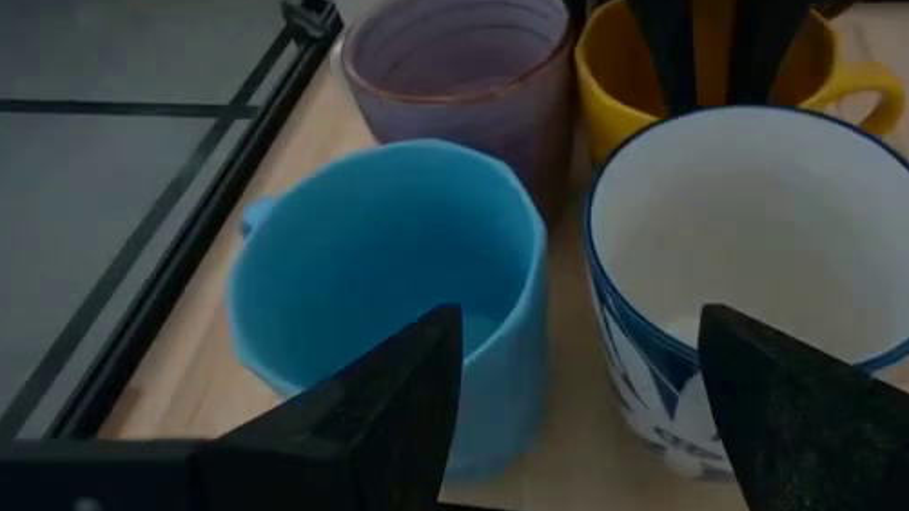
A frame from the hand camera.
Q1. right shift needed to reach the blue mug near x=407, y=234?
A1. no

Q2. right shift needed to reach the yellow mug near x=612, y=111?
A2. yes

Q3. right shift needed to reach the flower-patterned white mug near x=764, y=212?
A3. yes

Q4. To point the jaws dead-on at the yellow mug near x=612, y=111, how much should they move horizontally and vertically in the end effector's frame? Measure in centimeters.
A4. right: 1.5 / up: 2.6

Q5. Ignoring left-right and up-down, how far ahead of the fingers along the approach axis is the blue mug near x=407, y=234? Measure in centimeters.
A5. 9.4

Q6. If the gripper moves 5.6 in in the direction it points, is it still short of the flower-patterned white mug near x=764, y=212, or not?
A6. no

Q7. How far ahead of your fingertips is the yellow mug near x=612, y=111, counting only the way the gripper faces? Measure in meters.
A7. 0.106

